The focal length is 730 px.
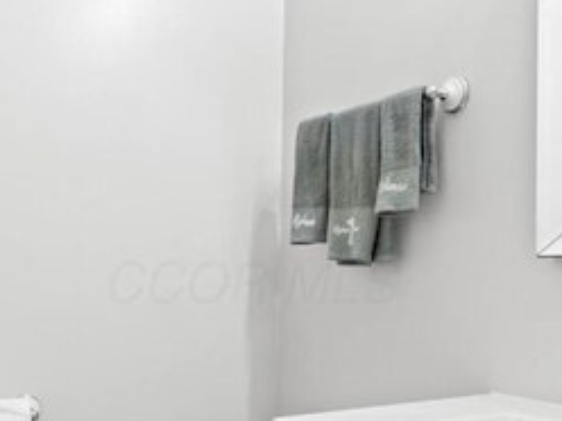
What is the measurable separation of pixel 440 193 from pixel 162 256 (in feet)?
2.33

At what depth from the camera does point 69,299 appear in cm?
167

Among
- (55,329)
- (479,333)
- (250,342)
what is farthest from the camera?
(250,342)

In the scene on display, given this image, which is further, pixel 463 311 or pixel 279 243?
pixel 279 243

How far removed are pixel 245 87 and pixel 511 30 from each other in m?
0.79

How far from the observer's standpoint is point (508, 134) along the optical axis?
1.37 m

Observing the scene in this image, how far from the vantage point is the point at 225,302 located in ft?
6.26

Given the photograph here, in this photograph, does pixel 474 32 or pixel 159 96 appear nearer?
pixel 474 32

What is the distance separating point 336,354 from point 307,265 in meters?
0.25

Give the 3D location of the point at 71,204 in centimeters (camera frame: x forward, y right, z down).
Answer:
(169, -49, -1)

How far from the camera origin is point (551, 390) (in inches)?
48.9

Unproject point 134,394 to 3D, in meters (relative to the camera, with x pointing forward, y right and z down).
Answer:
(1.74, -0.36, 0.46)

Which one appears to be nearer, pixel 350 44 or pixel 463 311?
pixel 463 311

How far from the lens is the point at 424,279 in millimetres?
1531

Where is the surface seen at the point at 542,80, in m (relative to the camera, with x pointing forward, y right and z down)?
(1.30, 0.45, -0.22)

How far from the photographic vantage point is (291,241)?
177cm

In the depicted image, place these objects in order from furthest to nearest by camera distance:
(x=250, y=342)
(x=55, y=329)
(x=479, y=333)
1. (x=250, y=342)
2. (x=55, y=329)
3. (x=479, y=333)

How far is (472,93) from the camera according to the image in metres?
1.46

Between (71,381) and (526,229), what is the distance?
3.45ft

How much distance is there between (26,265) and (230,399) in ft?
2.11

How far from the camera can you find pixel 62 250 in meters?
1.67

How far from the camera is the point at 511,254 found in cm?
135

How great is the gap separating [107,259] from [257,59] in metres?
0.69
